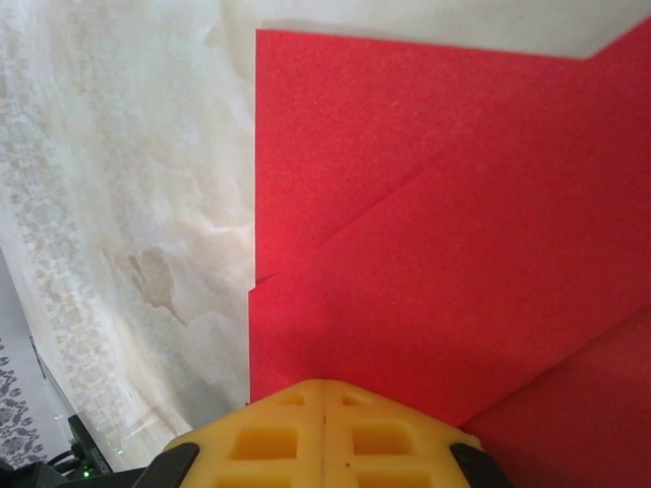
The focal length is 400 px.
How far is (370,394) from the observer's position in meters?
0.080

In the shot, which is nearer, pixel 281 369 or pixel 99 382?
pixel 281 369

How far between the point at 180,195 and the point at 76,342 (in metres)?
0.266

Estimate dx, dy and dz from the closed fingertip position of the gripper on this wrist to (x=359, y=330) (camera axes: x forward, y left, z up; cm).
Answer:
(-1.3, -0.6, 1.9)

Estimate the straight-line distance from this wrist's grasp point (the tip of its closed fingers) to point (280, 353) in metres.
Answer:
0.017

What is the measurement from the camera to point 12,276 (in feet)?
1.625

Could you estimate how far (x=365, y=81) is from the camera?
0.206 ft

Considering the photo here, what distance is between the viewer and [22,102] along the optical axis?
214 mm

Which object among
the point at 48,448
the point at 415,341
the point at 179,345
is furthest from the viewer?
the point at 48,448

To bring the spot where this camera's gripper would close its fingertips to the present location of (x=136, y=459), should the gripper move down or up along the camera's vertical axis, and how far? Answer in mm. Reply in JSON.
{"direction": "down", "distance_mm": 116}

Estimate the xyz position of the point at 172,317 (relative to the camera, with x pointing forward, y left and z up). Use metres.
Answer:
(0.150, 0.058, -0.026)

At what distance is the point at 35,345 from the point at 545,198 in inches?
26.96

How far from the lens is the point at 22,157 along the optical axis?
25.4 cm

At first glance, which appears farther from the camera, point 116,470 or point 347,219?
point 116,470

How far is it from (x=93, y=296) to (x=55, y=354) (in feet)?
0.885

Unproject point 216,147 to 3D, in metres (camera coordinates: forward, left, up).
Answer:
(0.096, 0.026, 0.024)

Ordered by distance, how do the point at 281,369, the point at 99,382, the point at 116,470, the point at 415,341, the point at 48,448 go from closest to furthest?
1. the point at 415,341
2. the point at 281,369
3. the point at 99,382
4. the point at 116,470
5. the point at 48,448

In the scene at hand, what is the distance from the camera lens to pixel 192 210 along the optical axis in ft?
0.374

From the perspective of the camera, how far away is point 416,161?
0.061 metres

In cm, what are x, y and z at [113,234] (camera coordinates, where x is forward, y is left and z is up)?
(17.1, 9.1, 0.6)

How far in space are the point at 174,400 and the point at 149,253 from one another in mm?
73

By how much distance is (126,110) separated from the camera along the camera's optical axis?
12.5cm

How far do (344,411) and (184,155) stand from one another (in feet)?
0.253

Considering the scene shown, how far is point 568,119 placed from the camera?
46 millimetres

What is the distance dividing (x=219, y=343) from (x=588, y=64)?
0.117m

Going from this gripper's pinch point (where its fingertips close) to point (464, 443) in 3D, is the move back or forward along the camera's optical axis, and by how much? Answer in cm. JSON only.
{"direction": "back", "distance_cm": 3.0}

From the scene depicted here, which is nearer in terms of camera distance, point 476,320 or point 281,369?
point 476,320
